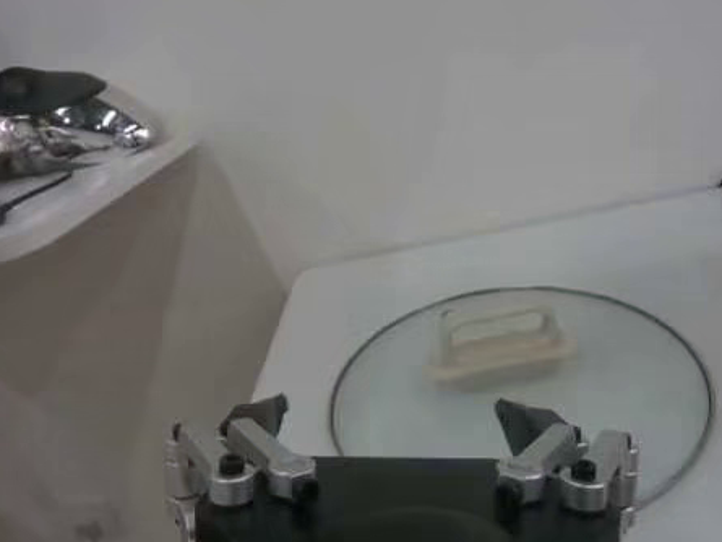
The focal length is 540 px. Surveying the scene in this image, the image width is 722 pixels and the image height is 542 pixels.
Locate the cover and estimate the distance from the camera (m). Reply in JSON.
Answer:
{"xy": [521, 374], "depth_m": 0.426}

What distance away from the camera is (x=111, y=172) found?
1.674 feet

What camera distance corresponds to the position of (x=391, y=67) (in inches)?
24.22

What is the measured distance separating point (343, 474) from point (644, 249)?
503mm

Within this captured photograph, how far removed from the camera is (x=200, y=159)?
68.2 centimetres

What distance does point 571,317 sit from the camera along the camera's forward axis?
47.6 cm

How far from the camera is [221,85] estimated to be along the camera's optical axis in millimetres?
640

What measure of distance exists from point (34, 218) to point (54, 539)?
0.905 m

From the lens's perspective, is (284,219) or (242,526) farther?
(284,219)

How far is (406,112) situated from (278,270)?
27.3 cm

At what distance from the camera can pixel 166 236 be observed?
73.2 cm

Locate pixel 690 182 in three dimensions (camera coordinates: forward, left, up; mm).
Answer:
(642, -404, 108)

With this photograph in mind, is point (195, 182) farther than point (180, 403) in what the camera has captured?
No

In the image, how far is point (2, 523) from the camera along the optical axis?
3.290ft

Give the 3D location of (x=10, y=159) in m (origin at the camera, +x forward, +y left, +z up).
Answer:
(0.610, 0.397, 0.126)

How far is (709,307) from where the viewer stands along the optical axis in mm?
440

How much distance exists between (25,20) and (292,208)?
0.376 metres

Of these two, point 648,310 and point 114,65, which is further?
point 114,65
